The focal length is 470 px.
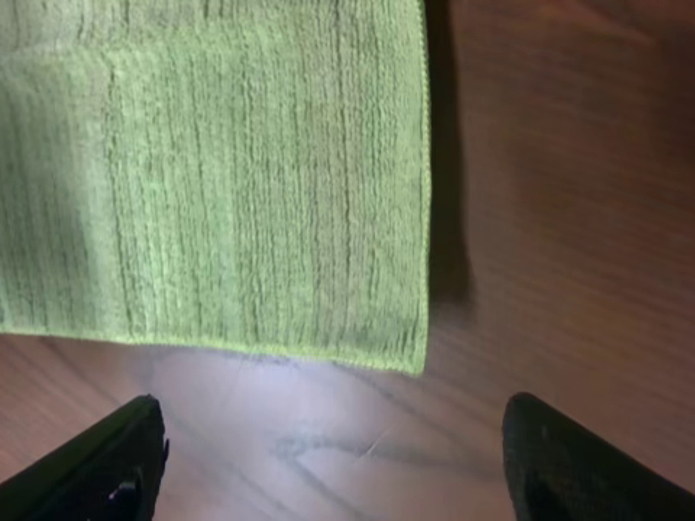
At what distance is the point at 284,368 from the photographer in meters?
0.233

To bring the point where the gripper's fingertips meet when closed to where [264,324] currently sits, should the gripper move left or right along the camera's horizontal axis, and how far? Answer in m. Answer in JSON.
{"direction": "left", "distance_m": 0.037}

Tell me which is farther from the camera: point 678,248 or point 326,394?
point 326,394

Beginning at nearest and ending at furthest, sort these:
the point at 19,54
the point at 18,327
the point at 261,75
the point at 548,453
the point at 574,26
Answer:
the point at 548,453, the point at 574,26, the point at 261,75, the point at 19,54, the point at 18,327

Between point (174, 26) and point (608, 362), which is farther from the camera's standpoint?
point (174, 26)

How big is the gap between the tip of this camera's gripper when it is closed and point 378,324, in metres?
0.108

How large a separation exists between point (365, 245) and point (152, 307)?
12.4cm

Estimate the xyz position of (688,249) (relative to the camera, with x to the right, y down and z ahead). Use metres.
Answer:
(0.126, -0.004, 0.178)

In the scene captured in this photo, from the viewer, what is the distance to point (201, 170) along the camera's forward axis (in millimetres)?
227

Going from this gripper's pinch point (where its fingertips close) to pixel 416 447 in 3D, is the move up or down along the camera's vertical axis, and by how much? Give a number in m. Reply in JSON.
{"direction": "down", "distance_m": 0.053}

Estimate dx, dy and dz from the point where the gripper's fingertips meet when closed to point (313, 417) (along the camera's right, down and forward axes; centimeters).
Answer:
(-1.3, 4.4, 13.8)

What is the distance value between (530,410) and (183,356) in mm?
206

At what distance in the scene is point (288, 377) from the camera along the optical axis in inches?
9.18

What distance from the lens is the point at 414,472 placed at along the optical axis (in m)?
0.223

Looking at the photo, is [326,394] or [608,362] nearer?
[608,362]

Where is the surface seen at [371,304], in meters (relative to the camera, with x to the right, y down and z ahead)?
(0.010, 0.019, 0.206)

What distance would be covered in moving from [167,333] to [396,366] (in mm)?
132

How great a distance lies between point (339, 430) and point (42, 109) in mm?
233

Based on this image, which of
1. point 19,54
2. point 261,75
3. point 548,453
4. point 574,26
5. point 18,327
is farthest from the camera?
point 18,327

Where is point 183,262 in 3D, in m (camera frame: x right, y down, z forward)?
(-0.085, 0.001, 0.238)

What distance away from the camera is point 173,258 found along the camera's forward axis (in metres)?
0.239

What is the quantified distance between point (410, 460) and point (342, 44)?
0.190m

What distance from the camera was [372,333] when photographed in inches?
7.92

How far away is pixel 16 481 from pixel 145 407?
0.086 ft

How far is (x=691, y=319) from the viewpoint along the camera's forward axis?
182 millimetres

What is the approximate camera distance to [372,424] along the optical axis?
225 millimetres

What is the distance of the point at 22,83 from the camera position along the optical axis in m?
0.247
